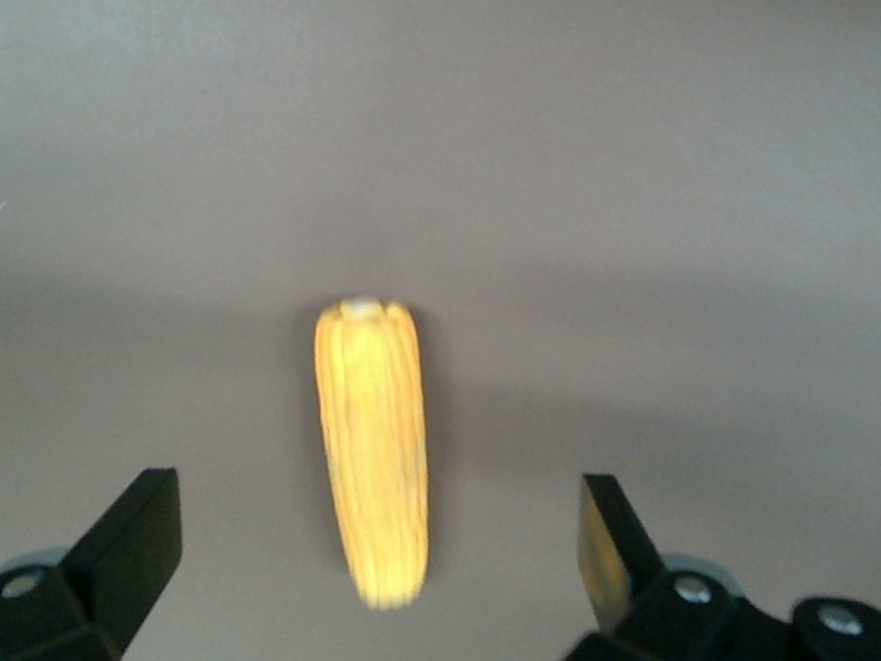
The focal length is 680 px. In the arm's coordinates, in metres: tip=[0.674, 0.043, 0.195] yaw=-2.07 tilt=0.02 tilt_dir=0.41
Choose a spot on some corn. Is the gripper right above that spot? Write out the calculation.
Corn: pixel (369, 378)
Going straight down, the gripper lands at: (412, 326)
Error right in the image ≈ -0.021 m
Error up in the image ≈ -0.020 m
Image right, in the arm's axes = (cos(yaw), sin(yaw)) = (cos(-2.07), sin(-2.07)) = (-0.479, -0.878)
Image up, in the arm's axes = (-sin(yaw), cos(yaw)) = (0.878, -0.479)
Move = error right × image right + error up × image up = -0.021 × (-0.479, -0.878) + (-0.020) × (0.878, -0.479) = (-0.008, 0.028) m
Goal = tip + move = (0.674, 0.043) + (-0.008, 0.028) = (0.666, 0.071) m
Length of the move = √((-0.008)² + 0.028²) = 0.029 m
Lined up (within 0.02 m)? 0.029 ≥ 0.02, so no
